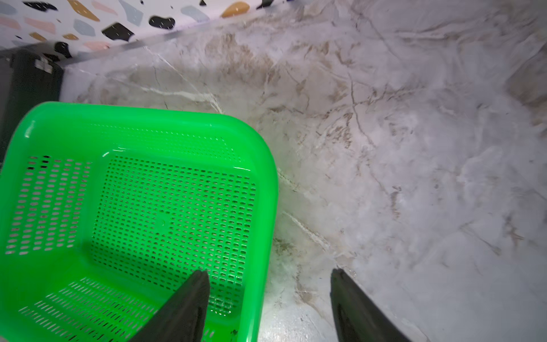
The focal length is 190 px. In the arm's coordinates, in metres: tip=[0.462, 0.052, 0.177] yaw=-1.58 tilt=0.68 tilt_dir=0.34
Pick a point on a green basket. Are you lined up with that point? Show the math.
Green basket: at (139, 195)
Spot straight below the gripper: (303, 234)
Offset right in the image: about -0.258 m
Offset up in the image: about 0.047 m
Image right, in the arm's axes = (cos(yaw), sin(yaw)) = (cos(-1.58), sin(-1.58)) = (-0.009, -1.000)
Image up, in the arm's axes = (-sin(yaw), cos(yaw)) = (1.000, -0.009)
Move = offset right * image right + offset up * image up = -0.258 * (-0.009, -1.000) + 0.047 * (1.000, -0.009) = (0.049, 0.258) m
Goal = tip + move = (0.462, 0.052) + (0.049, 0.258) = (0.511, 0.310) m
Distance to move = sqrt(0.049^2 + 0.258^2) = 0.263 m
Lined up (within 0.02 m)? 0.263 >= 0.02, so no
